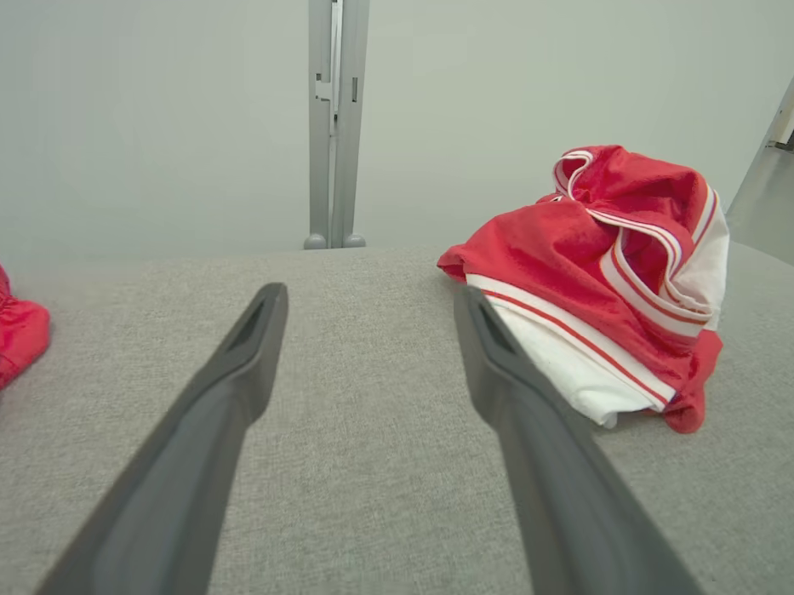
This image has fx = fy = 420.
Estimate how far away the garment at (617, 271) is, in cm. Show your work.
True size: about 15.4 cm
Endpoints: (546, 196), (712, 372)
Size in the image = sqrt((712 - 546)^2 + (372 - 196)^2) = 242 px
Depth = focal length * true size / size in the image = 420 * 15.4 / 242 = 26.7 cm
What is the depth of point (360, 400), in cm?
24.7
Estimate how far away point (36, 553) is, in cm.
16.7
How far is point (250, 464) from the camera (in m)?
0.208
